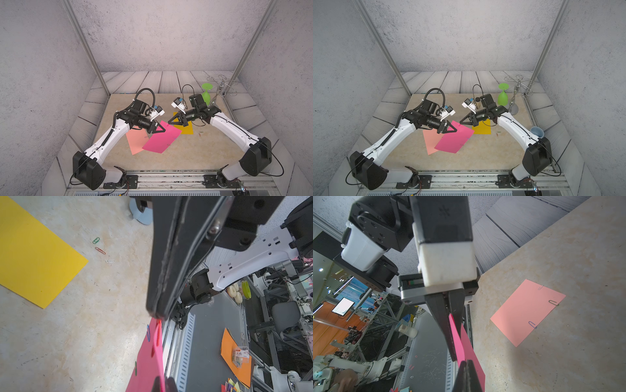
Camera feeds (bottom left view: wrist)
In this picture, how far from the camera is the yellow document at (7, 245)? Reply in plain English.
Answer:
By my estimate, the yellow document at (7, 245) is 28 cm from the camera.
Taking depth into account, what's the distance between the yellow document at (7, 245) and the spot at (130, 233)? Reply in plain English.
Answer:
A straight line from the yellow document at (7, 245) to the spot at (130, 233) would be 31 cm long.
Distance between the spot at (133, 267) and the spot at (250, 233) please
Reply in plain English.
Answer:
In the real scene, the spot at (133, 267) and the spot at (250, 233) are separated by 38 cm, point to point.
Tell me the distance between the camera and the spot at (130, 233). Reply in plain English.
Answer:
The depth of the spot at (130, 233) is 50 cm.
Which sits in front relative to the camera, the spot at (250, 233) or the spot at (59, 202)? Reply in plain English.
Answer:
In this photo, of the spot at (250, 233) and the spot at (59, 202), the one closer to the camera is the spot at (250, 233).
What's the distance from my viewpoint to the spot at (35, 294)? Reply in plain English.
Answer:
From the lens, the spot at (35, 294) is about 28 cm away.
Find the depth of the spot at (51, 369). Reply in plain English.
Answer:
Relative to the camera, the spot at (51, 369) sits at a depth of 25 cm.
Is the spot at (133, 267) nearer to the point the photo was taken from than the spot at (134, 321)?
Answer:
Nope.
